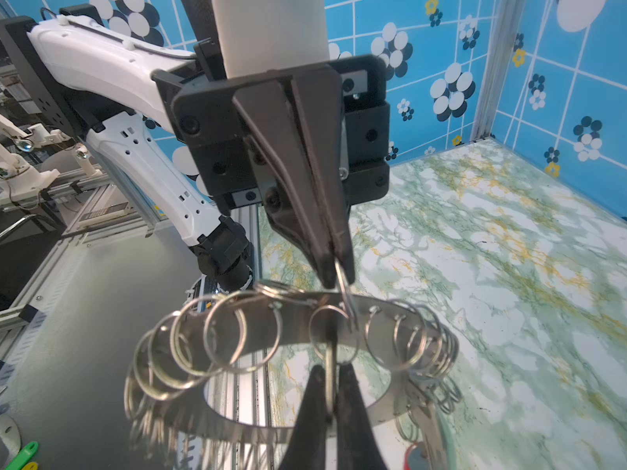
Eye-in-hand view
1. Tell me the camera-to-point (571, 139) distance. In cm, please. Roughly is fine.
Approximately 56 cm.
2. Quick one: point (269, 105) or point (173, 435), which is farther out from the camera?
Point (173, 435).
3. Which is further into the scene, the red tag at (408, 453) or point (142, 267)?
Point (142, 267).
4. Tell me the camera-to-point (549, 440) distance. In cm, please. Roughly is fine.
Approximately 31 cm.
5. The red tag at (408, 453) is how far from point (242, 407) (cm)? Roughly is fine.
Approximately 24 cm.
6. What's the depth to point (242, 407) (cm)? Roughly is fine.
Approximately 40 cm.
